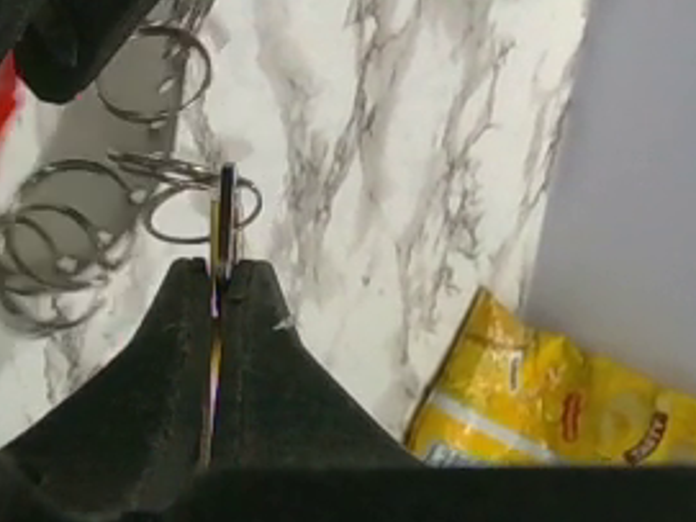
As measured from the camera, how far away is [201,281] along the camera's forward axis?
0.441 feet

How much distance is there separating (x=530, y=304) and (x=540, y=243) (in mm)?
50

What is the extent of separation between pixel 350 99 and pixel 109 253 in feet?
0.516

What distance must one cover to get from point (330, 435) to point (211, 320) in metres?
0.035

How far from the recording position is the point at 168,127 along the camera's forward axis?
451 mm

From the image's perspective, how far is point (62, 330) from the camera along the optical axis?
0.458m

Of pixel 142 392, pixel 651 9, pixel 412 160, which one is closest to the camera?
pixel 142 392

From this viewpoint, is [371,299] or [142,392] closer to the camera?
[142,392]

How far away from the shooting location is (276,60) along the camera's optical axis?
0.482 m

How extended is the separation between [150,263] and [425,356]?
26.5cm

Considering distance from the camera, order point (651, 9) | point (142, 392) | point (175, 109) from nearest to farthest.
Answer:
point (142, 392), point (175, 109), point (651, 9)

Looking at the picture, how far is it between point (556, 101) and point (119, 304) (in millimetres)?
344

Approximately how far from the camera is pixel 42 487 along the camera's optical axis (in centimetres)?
7.0

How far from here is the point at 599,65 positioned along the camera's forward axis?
2.232 feet

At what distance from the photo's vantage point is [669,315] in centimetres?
69.0

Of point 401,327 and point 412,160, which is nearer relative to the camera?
point 412,160

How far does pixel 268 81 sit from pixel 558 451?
0.373 m

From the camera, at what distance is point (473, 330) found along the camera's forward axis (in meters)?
0.705

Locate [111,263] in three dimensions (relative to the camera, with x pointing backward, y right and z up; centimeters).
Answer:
(-46.1, -10.9, -0.1)

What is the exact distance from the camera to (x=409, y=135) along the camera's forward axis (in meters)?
0.581

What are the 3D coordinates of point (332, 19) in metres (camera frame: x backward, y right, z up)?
(-0.498, -0.008, 0.121)

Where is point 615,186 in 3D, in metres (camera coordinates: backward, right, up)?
(-0.696, 0.179, 0.052)

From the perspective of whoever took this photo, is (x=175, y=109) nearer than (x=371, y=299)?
Yes
